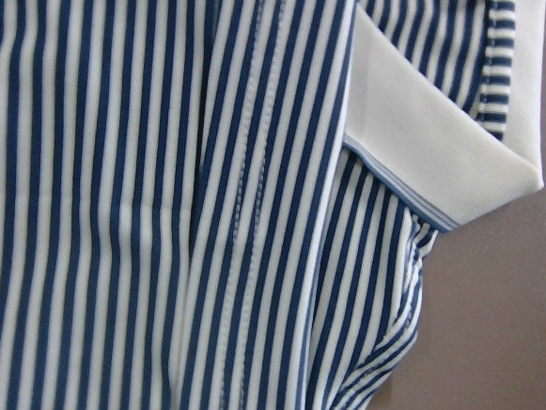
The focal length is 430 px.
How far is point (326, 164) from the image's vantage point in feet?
0.449

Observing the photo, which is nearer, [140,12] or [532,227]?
[140,12]

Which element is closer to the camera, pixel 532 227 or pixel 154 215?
pixel 154 215

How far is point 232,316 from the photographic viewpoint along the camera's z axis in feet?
0.442

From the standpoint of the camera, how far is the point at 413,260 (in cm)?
15.6

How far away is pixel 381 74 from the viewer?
14.8 centimetres

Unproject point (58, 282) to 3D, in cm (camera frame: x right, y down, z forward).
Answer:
(-6.4, 2.3, 13.0)

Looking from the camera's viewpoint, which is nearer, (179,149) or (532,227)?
(179,149)

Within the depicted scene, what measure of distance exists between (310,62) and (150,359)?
0.106 m

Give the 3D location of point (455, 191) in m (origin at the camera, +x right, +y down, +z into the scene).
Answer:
(0.064, -0.005, 0.151)

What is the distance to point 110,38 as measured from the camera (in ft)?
0.425

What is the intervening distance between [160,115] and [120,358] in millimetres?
77

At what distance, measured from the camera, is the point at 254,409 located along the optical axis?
0.136 metres

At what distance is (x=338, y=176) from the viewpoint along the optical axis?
0.485 feet

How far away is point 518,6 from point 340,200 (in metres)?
0.098

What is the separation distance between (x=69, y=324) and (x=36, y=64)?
7.7 cm

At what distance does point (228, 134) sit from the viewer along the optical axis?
13.5 centimetres

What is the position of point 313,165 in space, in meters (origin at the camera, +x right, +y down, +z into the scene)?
(0.013, -0.013, 0.137)

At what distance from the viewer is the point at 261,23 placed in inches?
5.25

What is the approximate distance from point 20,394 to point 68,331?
2.2 cm

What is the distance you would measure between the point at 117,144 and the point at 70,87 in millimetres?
21
